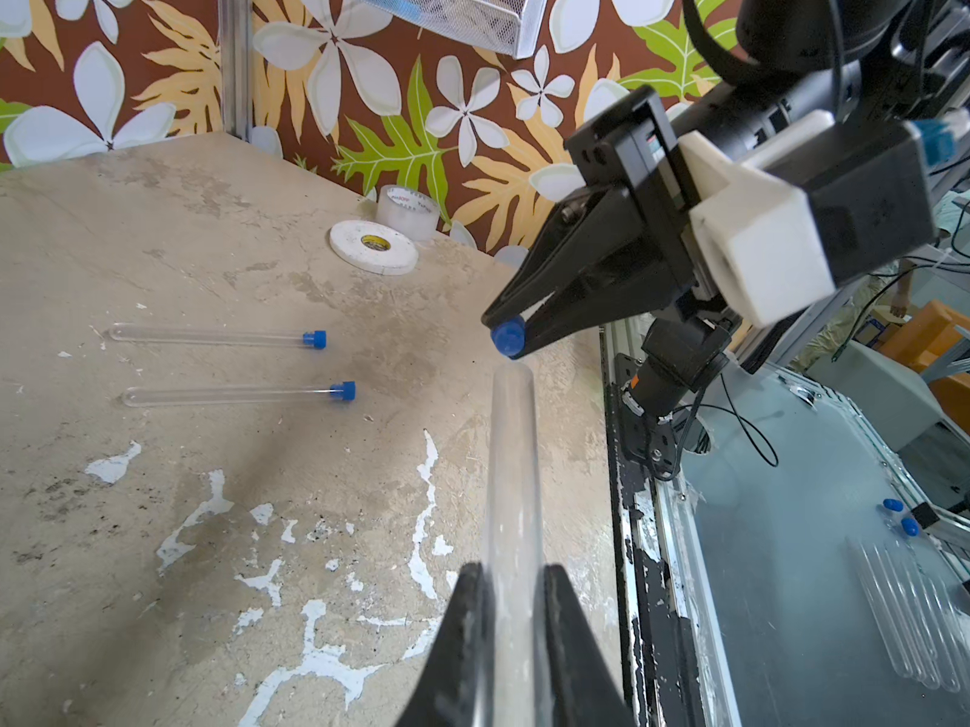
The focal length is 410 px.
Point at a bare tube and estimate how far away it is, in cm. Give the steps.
Location: (511, 564)
Edge pixels: (486, 545), (541, 543)
Size in the image = √((541 − 486)² + (545 − 543)²) = 55 px
Real size ≈ 1.3 cm
Depth = focal length × real size ÷ size in the image = 410 × 1.3 ÷ 55 = 9.7 cm
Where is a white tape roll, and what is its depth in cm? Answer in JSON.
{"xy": [370, 246], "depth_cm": 58.2}
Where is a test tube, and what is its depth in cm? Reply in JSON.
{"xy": [123, 331], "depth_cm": 34.2}
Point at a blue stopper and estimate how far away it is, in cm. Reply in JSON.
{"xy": [508, 337], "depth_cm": 18.5}
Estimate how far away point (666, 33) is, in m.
0.576
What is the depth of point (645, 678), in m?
0.304
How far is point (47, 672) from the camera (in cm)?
19.6
